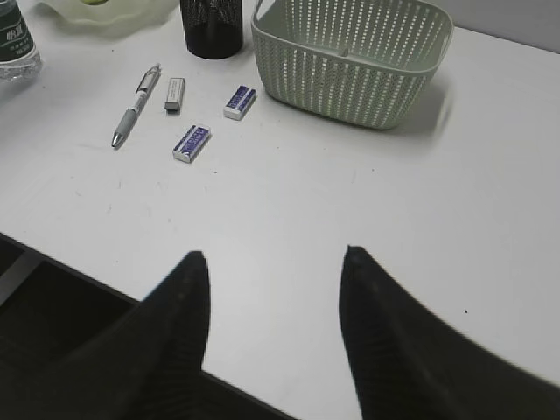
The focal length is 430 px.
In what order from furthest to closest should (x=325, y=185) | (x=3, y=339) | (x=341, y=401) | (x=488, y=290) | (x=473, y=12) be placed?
1. (x=3, y=339)
2. (x=473, y=12)
3. (x=325, y=185)
4. (x=488, y=290)
5. (x=341, y=401)

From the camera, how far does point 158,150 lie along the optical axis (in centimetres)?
46.0

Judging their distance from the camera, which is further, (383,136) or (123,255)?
(383,136)

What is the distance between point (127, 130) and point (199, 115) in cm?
8.0

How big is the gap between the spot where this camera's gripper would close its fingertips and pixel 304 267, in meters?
0.26

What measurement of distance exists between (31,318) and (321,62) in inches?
41.94

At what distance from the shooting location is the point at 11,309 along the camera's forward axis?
44.36 inches

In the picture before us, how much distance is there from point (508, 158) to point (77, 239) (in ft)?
1.45

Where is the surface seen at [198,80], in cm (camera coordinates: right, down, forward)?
(-10.4, -14.2, 53.4)

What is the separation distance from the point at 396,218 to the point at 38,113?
0.41 meters

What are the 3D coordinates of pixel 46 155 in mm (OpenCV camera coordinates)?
(-244, -40, 450)

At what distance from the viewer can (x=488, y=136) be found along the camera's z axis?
1.598 feet

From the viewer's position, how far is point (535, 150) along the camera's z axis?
1.560 feet

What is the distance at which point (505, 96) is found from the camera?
0.53 meters

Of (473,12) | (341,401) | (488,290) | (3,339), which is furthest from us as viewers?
(3,339)

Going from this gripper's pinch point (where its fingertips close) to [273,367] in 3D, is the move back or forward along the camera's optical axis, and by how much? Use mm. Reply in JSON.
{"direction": "forward", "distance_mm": 206}

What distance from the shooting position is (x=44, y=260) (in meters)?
0.40

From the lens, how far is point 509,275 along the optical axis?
381 millimetres

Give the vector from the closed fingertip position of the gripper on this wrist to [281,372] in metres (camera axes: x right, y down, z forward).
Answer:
(0.001, 0.109, 0.204)

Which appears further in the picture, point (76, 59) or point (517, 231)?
point (76, 59)

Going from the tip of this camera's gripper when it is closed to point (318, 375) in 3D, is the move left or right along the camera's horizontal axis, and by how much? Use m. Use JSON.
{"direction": "right", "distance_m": 0.029}

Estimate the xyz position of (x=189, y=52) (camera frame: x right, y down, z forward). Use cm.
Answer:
(-12.1, -18.5, 56.6)

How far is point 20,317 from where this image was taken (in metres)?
1.11

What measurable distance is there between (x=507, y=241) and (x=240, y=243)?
0.25 meters

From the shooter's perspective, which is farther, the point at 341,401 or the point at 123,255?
the point at 123,255

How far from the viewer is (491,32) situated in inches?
24.29

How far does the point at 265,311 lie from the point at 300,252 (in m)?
0.06
